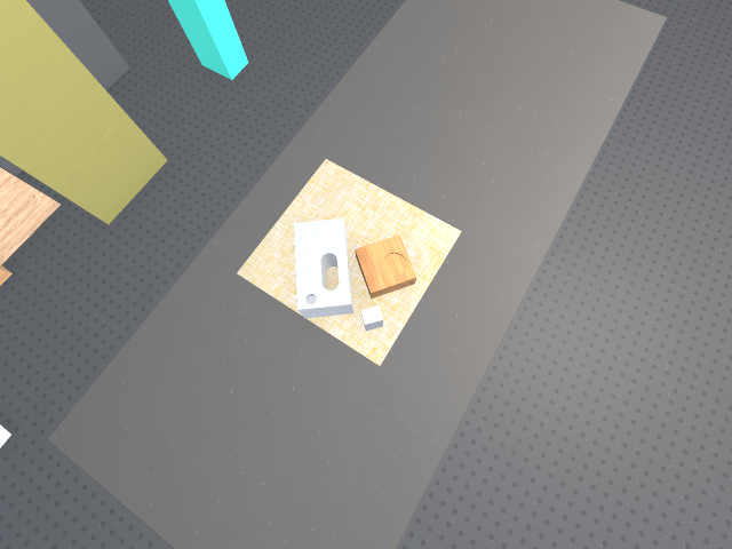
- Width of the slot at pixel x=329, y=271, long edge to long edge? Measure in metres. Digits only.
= 0.028
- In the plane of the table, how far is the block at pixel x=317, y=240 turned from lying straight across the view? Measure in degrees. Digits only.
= 84
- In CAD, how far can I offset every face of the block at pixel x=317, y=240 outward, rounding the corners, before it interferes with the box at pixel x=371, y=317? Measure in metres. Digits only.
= 0.017
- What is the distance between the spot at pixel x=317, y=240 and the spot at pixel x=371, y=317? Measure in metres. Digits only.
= 0.163
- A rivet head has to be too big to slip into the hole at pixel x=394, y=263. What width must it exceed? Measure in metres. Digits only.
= 0.043
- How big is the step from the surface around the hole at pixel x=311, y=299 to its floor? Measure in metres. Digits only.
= 0.008
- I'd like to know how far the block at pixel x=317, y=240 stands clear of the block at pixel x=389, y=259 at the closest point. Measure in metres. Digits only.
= 0.014
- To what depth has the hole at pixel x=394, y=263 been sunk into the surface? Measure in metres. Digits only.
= 0.004
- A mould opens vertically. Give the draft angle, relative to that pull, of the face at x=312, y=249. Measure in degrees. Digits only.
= 90
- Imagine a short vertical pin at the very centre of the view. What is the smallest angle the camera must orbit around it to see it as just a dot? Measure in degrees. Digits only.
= 19
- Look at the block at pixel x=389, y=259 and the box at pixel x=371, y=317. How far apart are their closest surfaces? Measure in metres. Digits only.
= 0.030
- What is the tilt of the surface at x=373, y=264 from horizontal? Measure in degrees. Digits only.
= 0
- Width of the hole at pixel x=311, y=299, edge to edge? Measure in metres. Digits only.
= 0.018
